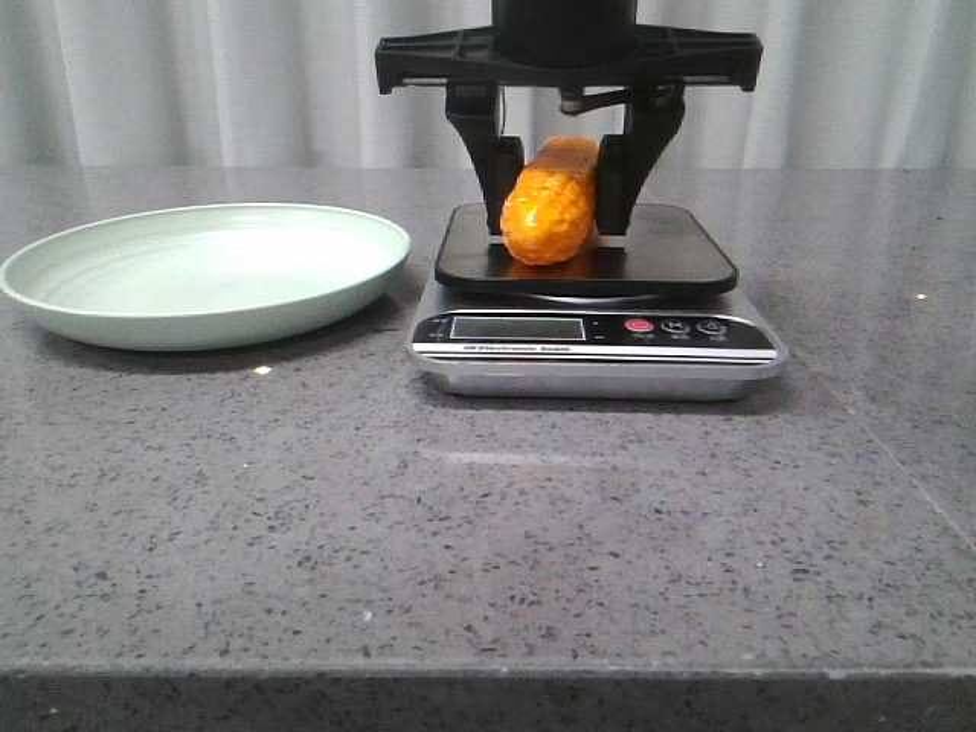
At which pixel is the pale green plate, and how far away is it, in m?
(125, 282), 0.425 m
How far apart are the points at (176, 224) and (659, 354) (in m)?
0.327
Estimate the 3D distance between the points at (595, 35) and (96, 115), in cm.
63.7
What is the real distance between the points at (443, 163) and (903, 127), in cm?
47.2
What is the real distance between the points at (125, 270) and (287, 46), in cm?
42.5
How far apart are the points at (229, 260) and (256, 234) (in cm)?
2.6
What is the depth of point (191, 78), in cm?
81.3
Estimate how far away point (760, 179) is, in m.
0.765
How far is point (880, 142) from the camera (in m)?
0.763
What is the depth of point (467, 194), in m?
0.797
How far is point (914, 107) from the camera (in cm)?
73.6
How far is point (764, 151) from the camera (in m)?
0.756
